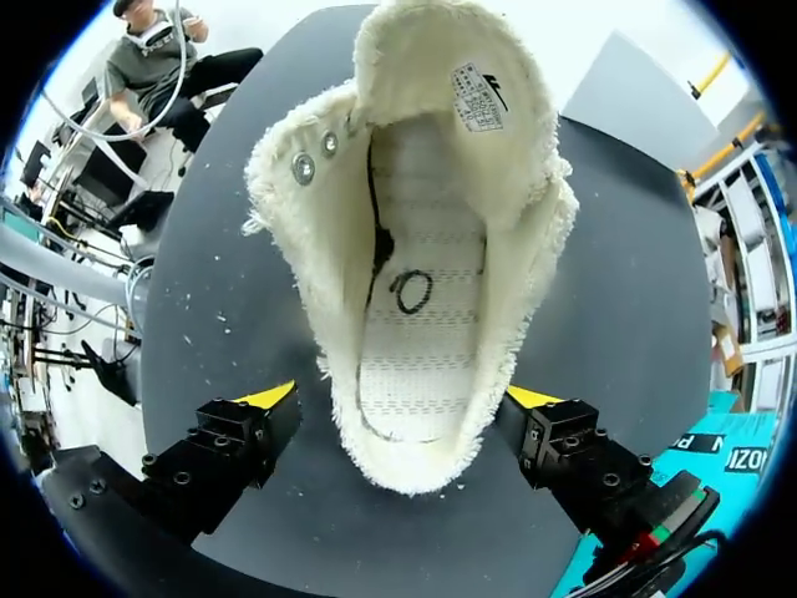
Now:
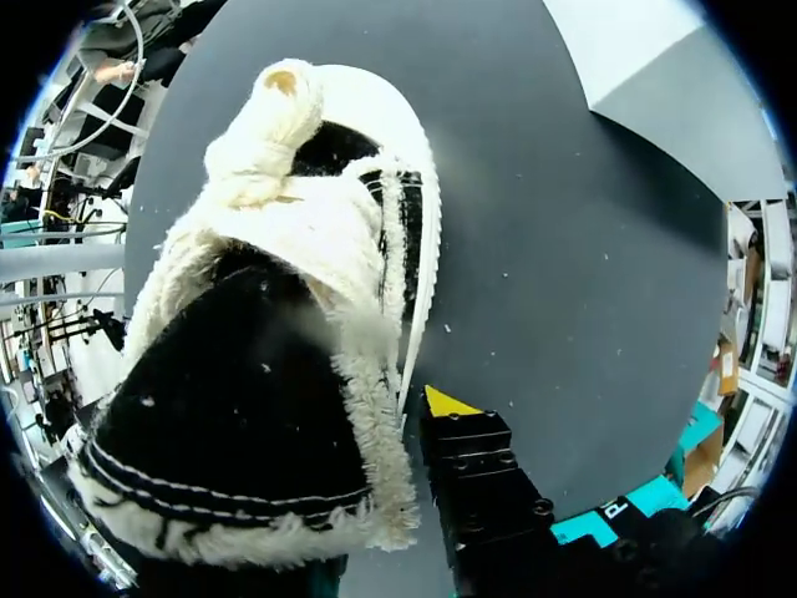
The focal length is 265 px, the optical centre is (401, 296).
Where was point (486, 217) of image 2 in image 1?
hidden
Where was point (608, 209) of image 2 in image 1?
[588, 168]
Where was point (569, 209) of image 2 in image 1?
hidden
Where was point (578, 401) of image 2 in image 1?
[621, 303]
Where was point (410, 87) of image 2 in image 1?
hidden
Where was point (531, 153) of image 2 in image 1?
hidden
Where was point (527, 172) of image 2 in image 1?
hidden
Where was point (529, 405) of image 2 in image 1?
[588, 302]
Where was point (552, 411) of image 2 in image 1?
[606, 310]
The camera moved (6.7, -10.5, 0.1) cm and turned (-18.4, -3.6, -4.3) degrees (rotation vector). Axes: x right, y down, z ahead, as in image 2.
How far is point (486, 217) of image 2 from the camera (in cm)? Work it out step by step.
In image 1: hidden, so can't triangulate
Depth ≈ 13.1 cm
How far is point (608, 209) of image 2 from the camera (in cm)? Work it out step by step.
In image 1: (588, 168)
Lens distortion: too large to triangulate
Depth ≈ 12.8 cm
